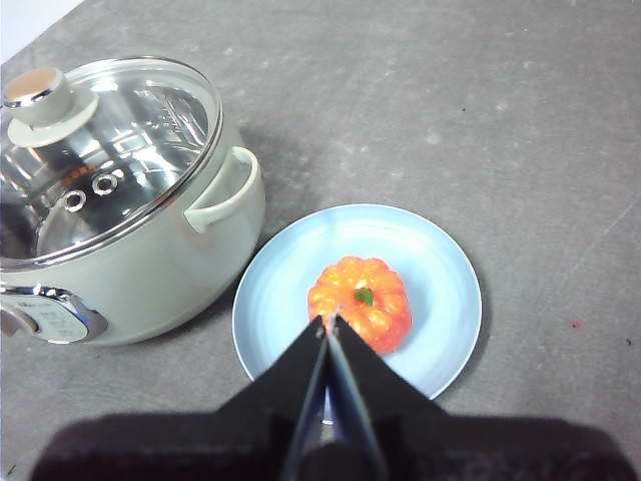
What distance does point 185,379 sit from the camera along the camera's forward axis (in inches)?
14.71

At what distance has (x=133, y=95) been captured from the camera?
1.417 feet

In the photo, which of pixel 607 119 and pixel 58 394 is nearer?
pixel 58 394

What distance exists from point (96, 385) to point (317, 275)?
209mm

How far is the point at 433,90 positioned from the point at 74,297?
433 mm

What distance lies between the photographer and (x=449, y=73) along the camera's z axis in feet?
1.815

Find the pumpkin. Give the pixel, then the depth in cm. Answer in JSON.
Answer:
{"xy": [361, 300], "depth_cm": 32.2}

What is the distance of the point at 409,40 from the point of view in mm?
612

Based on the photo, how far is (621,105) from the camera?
18.53 inches

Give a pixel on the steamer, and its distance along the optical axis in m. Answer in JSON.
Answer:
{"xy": [150, 262], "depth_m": 0.318}

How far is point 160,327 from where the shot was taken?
0.363 m

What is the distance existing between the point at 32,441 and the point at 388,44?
590 mm

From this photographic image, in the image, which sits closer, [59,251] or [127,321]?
[59,251]

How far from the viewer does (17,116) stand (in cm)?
31.8

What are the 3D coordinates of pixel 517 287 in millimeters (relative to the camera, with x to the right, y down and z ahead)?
(154, 39, 371)

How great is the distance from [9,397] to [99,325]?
0.141 meters

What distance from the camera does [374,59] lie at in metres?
0.599

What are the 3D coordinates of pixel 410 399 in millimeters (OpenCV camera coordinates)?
(15, 30, 84)

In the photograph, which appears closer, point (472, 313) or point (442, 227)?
point (472, 313)
